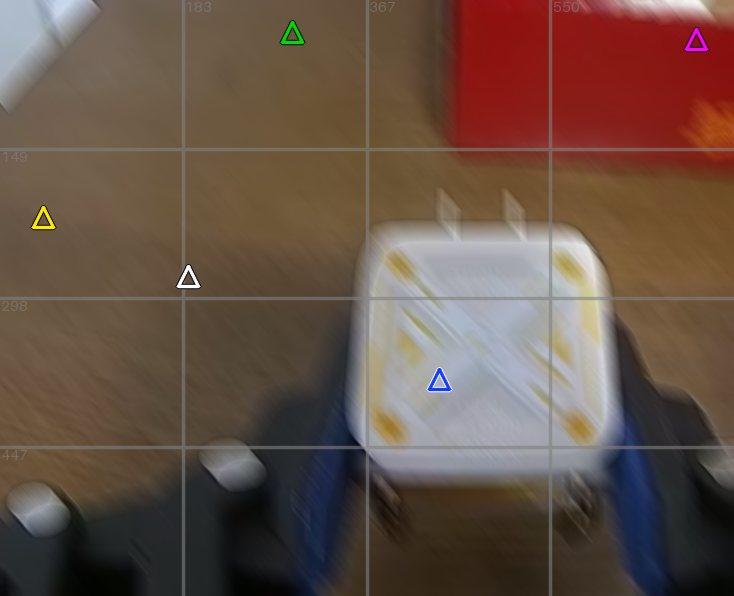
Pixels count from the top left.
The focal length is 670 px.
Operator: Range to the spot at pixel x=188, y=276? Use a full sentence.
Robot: The range from the camera to the spot at pixel x=188, y=276 is 213 millimeters.
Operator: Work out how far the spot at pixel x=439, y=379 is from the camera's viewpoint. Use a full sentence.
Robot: The distance from the camera to the spot at pixel x=439, y=379 is 99 millimeters.
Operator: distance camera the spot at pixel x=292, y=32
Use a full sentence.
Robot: Seen from the camera, the spot at pixel x=292, y=32 lies at a depth of 295 millimeters.
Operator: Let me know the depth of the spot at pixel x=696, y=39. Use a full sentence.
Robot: Seen from the camera, the spot at pixel x=696, y=39 lies at a depth of 176 millimeters.
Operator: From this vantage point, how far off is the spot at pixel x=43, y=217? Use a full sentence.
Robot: The distance between the lens and the spot at pixel x=43, y=217 is 232 millimeters.
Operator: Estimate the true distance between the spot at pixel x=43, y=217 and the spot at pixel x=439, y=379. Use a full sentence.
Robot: Going straight from the spot at pixel x=43, y=217 to the spot at pixel x=439, y=379 covers 192 millimeters.
